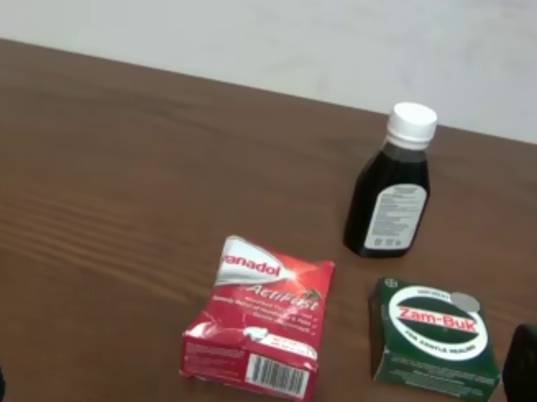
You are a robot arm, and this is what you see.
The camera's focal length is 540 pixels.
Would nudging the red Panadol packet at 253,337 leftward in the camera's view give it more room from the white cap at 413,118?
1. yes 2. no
1
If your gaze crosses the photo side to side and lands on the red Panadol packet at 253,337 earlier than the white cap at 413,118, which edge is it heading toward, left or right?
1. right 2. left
1
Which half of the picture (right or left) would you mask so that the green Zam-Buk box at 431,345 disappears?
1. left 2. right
2
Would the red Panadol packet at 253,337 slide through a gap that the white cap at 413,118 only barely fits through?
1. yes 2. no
2
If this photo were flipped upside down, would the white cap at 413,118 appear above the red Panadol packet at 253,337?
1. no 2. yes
1
